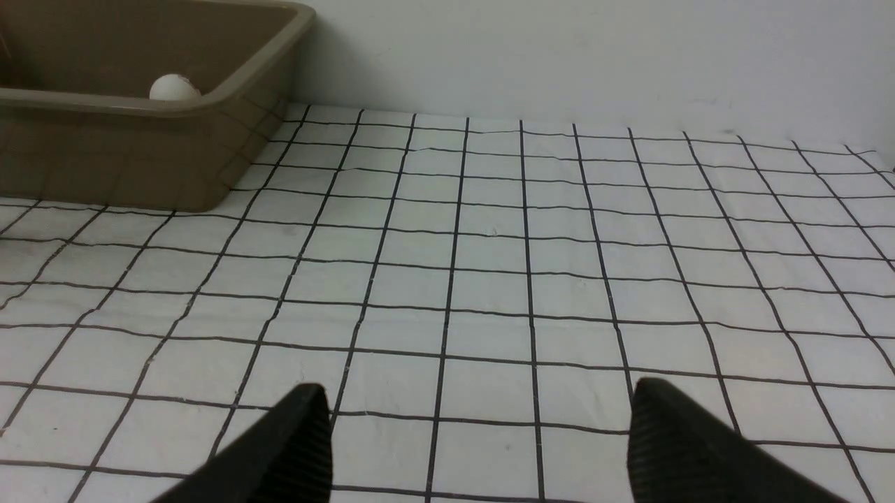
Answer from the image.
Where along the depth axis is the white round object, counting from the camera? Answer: ~46.5 cm.
